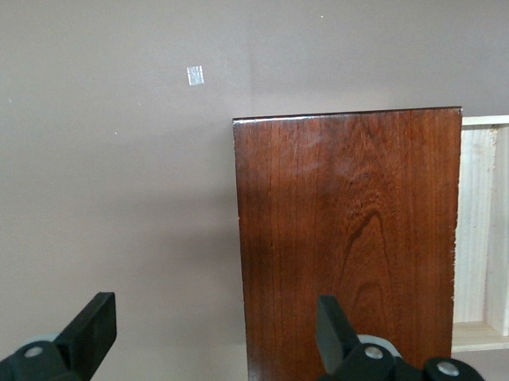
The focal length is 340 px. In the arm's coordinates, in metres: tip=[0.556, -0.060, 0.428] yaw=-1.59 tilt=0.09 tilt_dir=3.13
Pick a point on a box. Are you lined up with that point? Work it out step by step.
Box: at (346, 240)
Spot straight below the gripper: (232, 165)
Offset right in the image ≈ 0.134 m
Offset up in the image ≈ -0.059 m
Image right, in the arm's axes = (cos(yaw), sin(yaw)) = (cos(-1.59), sin(-1.59)) = (-0.019, -1.000)
Image up, in the arm's axes = (-sin(yaw), cos(yaw)) = (1.000, -0.019)
Move = offset right · image right + offset up · image up = 0.134 · (-0.019, -1.000) + (-0.059) · (1.000, -0.019) = (-0.062, -0.133) m
New position = tip + move = (0.556, -0.060) + (-0.062, -0.133) = (0.494, -0.193) m
Length of the move = √((-0.062)² + (-0.133)²) = 0.147 m
Lined up (within 0.02 m)? 0.147 ≥ 0.02, so no
